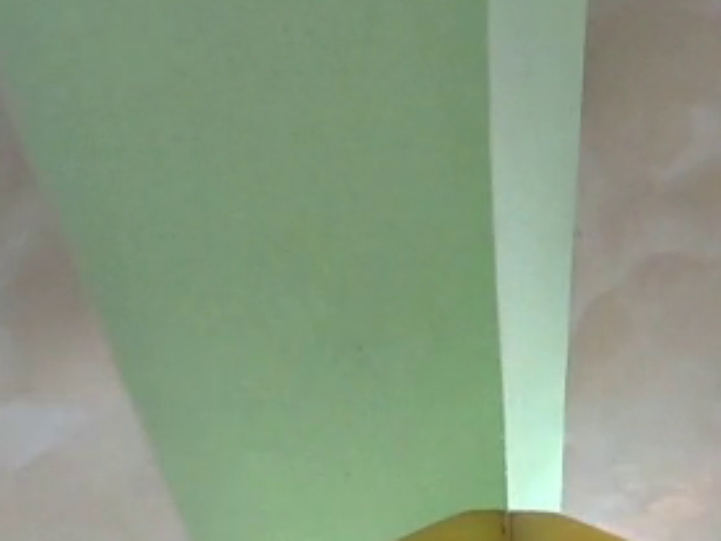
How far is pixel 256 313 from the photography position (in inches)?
6.10

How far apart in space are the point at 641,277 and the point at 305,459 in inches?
2.27

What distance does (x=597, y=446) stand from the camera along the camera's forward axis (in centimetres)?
16.0

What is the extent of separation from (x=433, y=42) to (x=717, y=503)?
8.6 centimetres

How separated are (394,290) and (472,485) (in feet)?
0.104

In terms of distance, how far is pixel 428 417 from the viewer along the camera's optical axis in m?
0.155

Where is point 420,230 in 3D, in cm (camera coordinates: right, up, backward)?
(0.9, 0.6, -15.0)

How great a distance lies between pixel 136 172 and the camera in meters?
0.152

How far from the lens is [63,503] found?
16.3 cm

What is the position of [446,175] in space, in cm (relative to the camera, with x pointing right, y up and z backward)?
(1.3, 1.4, -14.8)

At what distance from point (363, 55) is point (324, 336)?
1.64 inches

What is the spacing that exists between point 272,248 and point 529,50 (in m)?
0.047

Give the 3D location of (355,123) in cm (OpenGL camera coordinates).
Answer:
(-0.1, 2.1, -14.8)

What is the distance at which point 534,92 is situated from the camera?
0.146 metres

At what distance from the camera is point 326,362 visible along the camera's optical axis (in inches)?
6.11

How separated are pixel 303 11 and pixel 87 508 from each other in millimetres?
81

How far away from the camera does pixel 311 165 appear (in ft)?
0.491

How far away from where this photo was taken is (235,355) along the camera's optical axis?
0.514ft
